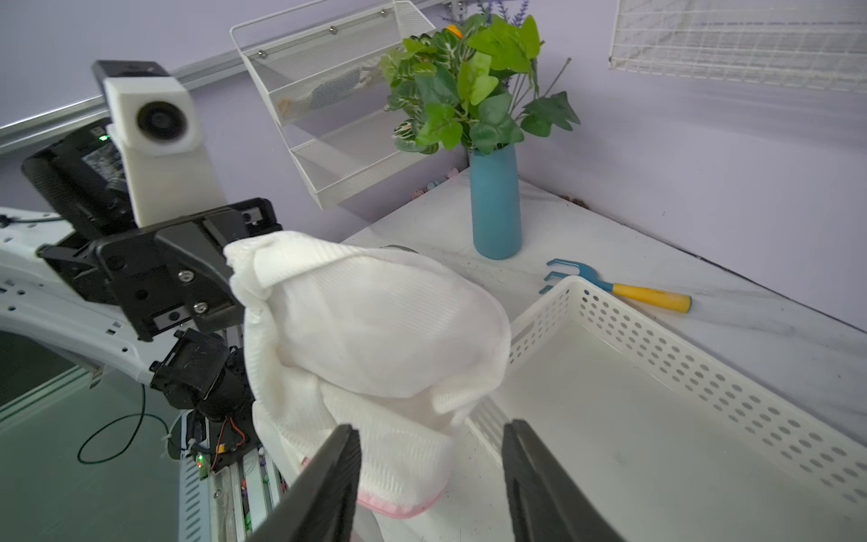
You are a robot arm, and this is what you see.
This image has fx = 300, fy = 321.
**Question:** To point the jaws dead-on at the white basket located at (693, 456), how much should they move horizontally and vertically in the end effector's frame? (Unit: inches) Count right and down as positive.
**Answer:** (11.8, 9.8)

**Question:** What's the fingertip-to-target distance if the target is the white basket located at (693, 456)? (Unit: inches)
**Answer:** 16.5

